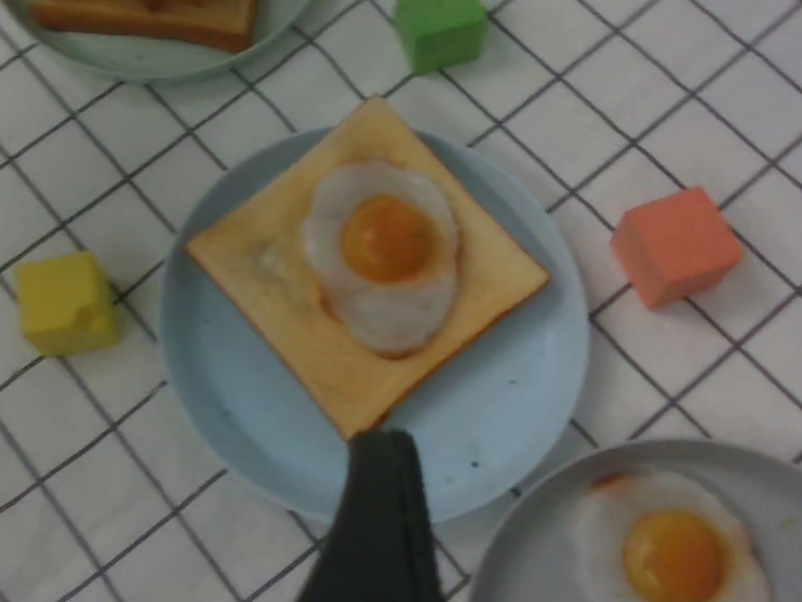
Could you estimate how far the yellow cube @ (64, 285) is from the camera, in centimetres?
The depth is 43.2 centimetres.
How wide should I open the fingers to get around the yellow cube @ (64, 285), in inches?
Just about 1.6 inches.
